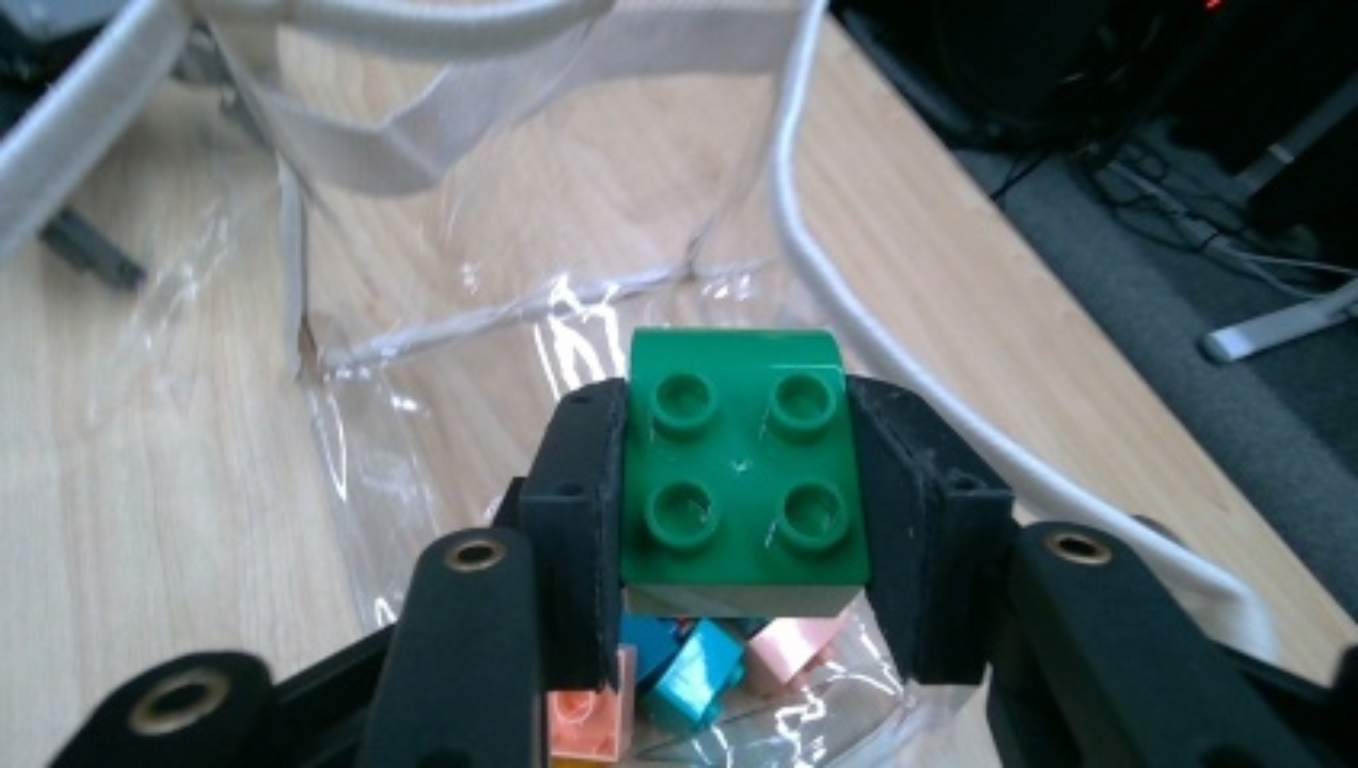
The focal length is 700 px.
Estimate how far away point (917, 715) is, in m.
0.279
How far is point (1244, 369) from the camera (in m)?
1.420
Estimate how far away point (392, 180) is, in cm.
17.4
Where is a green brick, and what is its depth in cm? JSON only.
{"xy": [741, 507], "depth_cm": 8.8}
